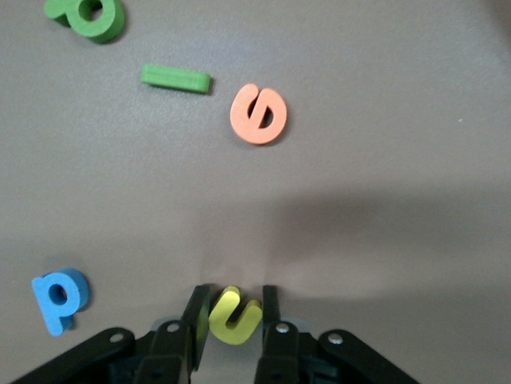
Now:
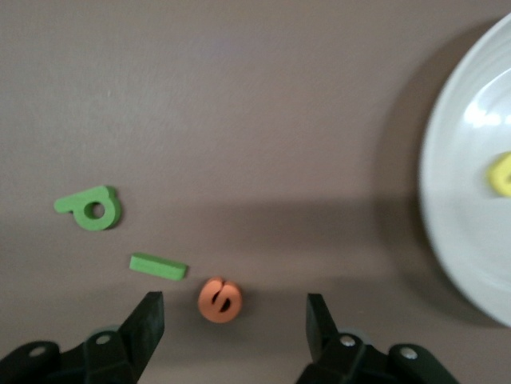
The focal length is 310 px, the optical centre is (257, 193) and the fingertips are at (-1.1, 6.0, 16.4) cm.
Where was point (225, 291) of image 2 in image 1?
[263, 96]
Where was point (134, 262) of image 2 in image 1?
[146, 69]
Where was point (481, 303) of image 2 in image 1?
out of view
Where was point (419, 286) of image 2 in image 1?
out of view
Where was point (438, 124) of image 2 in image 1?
out of view
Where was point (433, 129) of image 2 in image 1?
out of view
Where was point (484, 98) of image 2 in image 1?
out of view
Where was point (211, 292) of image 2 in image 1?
[246, 100]
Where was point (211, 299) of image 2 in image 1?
[245, 110]
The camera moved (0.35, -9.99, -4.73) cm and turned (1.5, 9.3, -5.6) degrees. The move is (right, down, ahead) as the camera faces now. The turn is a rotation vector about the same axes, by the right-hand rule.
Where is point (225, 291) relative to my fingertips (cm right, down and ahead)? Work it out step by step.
Same point in image 1: (263, 96)
Lens distortion: small
Corrected for the turn = (263, 96) rotated by (-1.5, -9.3, 5.6) degrees = (222, 103)
Shift in y = 103 - 291 = -188 px
Pixels from centre = 103 - 193 = -90 px
Depth = (focal length × move down - pixels from centre × move ahead) / shift = (310 × (-9.99) - (-90) × (-4.73)) / (-188) = (-3096.9 - 425.7) / (-188) = -3522.6 / (-188) = 18.7 cm
Right of the camera = (x - centre x) × depth / focal length = (225 - 257) × 18.7 / 310 = -1.9 cm
Down from the camera = (y - centre y) × depth / focal length = (291 - 193) × 18.7 / 310 = 5.9 cm
Offset = (right, down, depth) - fingertips = (-1.9, 5.9, 18.7) - (-1.1, 6.0, 16.4) = (-0.8, -0.1, 2.3) cm
If I closed now, would that point be between the fingertips? no
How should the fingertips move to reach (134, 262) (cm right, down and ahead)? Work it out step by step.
Same point in image 1: (146, 69)
Lens distortion: small
Corrected for the turn = (146, 69) rotated by (-1.5, -9.3, 5.6) degrees = (100, 56)
Shift in y = 56 - 262 = -206 px
Pixels from centre = 56 - 193 = -137 px
Depth = (focal length × move down - pixels from centre × move ahead) / shift = (310 × (-9.99) - (-137) × (-4.73)) / (-206) = (-3096.9 - 648.01) / (-206) = -3744.91 / (-206) = 18.2 cm
Right of the camera = (x - centre x) × depth / focal length = (134 - 257) × 18.2 / 310 = -7.2 cm
Down from the camera = (y - centre y) × depth / focal length = (262 - 193) × 18.2 / 310 = 4.1 cm
Offset = (right, down, depth) - fingertips = (-7.2, 4.1, 18.2) - (-1.1, 6.0, 16.4) = (-6.1, -1.9, 1.8) cm
If I closed now, would that point be between the fingertips? no
